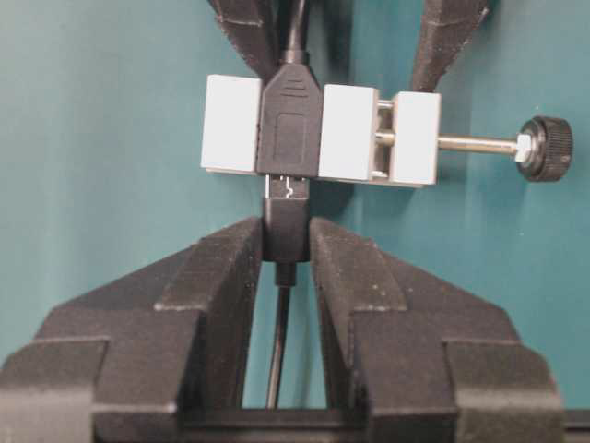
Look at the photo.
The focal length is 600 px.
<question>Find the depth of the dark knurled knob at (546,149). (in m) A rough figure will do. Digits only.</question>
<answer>0.15</answer>
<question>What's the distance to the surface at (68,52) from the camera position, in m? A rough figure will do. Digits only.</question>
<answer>0.18</answer>
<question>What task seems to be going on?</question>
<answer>A gripper seems to be plugging in or unplugging a cable connector held in a small clamp.</answer>
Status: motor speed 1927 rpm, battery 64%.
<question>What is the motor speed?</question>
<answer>1927 rpm</answer>
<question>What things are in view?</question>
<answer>There are dark gripper fingers, two black cable connectors with cables, and a pale clamp with a metal screw and a black knob on a teal surface.</answer>
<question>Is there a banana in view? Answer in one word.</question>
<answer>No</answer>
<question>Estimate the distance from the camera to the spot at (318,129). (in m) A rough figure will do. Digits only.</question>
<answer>0.15</answer>
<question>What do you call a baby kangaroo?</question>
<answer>A joey</answer>
